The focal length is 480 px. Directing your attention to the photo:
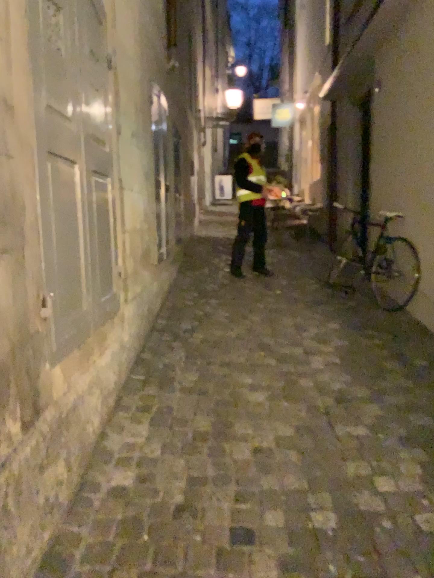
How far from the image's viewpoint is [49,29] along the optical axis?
1.73m

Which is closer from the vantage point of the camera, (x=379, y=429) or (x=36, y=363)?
(x=36, y=363)

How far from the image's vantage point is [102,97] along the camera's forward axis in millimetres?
2479

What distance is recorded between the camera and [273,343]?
3.60 metres

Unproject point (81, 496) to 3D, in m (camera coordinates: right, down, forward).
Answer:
(-0.52, 0.83, 1.84)

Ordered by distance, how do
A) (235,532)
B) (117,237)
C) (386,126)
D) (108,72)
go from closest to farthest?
(235,532), (108,72), (117,237), (386,126)

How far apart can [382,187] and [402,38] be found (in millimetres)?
1286

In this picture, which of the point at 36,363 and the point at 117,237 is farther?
the point at 117,237

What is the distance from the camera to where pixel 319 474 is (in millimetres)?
2037

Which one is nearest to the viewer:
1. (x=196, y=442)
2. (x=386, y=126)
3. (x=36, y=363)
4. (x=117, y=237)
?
(x=36, y=363)

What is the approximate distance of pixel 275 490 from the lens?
1930 mm

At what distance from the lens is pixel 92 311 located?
2.35 meters

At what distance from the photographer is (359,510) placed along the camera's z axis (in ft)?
5.97

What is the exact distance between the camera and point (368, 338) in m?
3.60

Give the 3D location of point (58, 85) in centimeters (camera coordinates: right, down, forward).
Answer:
(-60, -75, 181)

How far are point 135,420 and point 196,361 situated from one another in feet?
2.86

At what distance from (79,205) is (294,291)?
3250 millimetres

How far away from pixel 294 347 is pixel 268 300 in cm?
126

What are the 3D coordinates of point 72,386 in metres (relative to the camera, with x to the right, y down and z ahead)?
(-0.59, 0.43, 1.96)

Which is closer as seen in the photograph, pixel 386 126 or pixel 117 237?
pixel 117 237

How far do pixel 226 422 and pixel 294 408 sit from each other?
41 centimetres

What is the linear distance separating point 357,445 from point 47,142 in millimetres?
1875

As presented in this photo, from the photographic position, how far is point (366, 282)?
497 centimetres
